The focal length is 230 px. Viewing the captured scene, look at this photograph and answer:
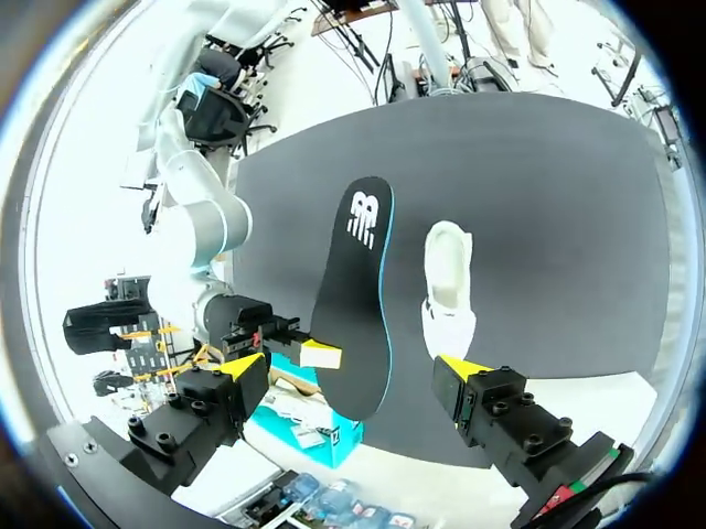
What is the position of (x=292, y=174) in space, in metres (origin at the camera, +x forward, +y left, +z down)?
(0.674, 0.183, -0.300)

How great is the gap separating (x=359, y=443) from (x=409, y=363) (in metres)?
0.328

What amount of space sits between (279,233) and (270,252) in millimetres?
75

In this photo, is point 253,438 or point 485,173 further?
point 253,438

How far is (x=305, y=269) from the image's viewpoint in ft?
2.144

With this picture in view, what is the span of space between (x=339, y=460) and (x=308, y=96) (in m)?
2.416

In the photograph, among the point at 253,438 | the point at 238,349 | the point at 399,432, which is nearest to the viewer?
the point at 238,349

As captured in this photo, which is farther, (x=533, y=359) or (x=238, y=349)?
(x=533, y=359)

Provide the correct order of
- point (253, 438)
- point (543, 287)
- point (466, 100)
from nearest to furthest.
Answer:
1. point (543, 287)
2. point (466, 100)
3. point (253, 438)

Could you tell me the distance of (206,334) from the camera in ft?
0.866

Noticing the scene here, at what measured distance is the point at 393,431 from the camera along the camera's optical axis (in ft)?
1.723

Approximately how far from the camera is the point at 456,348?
395 millimetres

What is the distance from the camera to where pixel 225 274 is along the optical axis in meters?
0.887

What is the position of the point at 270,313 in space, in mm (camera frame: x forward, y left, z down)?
(288, 105, 57)

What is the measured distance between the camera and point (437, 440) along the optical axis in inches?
18.14

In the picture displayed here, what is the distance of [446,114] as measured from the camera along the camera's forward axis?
433mm

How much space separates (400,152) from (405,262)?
265 millimetres

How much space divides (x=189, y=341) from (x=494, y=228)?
11.573 ft

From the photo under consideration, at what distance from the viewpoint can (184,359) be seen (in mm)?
2416

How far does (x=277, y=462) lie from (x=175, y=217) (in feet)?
10.256

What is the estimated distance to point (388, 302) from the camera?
0.530m

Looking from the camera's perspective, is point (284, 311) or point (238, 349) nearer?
point (238, 349)

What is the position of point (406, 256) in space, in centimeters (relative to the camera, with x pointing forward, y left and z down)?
(50.6, -12.3, -3.1)
